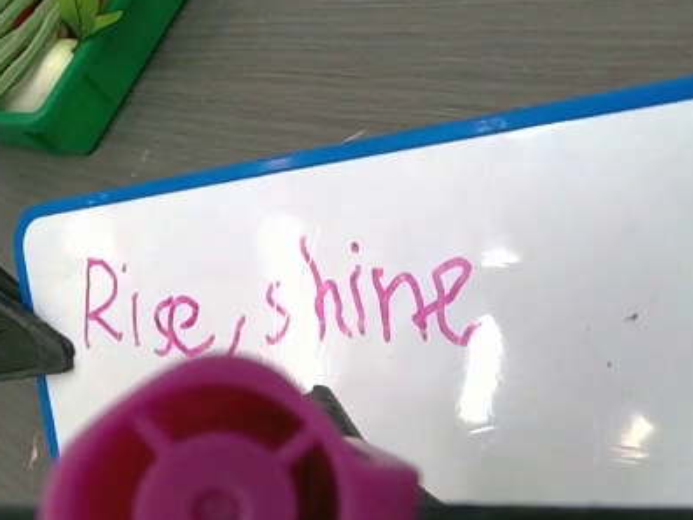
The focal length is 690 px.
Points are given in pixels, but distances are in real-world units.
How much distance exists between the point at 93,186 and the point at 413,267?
1.343 feet

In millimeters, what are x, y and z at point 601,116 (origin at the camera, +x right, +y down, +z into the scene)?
(70, -40, 201)

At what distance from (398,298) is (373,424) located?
0.148 feet

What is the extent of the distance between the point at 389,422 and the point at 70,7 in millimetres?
475

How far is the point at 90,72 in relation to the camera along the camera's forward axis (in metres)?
0.558

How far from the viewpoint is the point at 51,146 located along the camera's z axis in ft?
1.886

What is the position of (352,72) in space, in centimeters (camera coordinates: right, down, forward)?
(0.3, -12.7, 48.3)

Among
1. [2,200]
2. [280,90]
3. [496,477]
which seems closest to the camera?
[496,477]

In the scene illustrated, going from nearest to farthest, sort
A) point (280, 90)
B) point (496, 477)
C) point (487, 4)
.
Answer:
point (496, 477)
point (487, 4)
point (280, 90)

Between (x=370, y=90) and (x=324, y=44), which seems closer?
(x=370, y=90)

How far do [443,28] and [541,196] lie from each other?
289 mm

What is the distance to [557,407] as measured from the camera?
207 millimetres

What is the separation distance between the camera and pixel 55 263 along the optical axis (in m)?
0.294

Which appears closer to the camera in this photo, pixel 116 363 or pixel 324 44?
pixel 116 363

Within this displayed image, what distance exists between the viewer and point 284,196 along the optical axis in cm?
24.3

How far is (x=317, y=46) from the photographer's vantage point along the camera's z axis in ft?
1.695

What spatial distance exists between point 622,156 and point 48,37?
1.689 ft

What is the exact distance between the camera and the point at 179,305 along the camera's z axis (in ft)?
0.885

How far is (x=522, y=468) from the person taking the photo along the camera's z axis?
8.43 inches

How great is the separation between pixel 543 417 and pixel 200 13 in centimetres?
52.4

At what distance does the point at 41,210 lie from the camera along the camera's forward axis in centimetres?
29.4

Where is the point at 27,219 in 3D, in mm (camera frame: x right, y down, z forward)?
(-143, -18, 297)

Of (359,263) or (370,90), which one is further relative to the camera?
(370,90)
